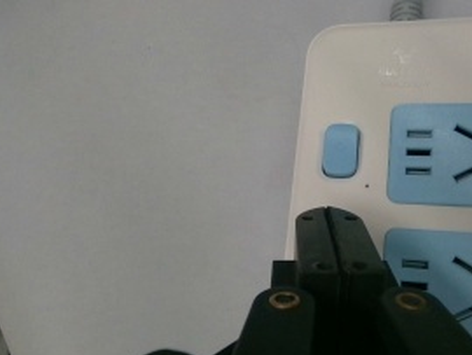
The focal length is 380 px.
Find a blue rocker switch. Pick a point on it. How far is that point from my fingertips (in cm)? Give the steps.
Where the fingertips would meet: at (316, 231), depth: about 11.2 cm
Blue rocker switch: at (341, 151), depth: about 12.6 cm
Forward = object depth - fingertip depth = 12.6 - 11.2 = 1.4 cm
Right of the fingertips: about 1.0 cm
Down from the fingertips: about -2.6 cm
Total distance = sqrt(forward^2 + right^2 + down^2) = sqrt(1.4^2 + 1.0^2 + (-2.6)^2) = 3.1 cm
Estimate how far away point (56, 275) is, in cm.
17.5
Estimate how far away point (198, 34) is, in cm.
18.7
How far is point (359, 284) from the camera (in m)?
0.07
